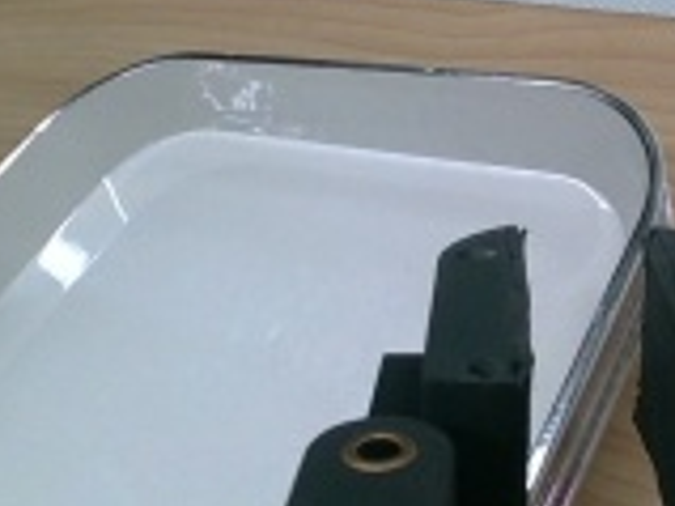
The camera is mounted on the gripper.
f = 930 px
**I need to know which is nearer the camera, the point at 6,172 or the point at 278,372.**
point at 278,372

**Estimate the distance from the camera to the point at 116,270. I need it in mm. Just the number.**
223

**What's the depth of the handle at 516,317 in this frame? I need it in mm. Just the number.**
not in the image

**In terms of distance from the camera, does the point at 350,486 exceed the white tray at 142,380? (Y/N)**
N

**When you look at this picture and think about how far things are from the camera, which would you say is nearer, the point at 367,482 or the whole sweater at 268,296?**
not found

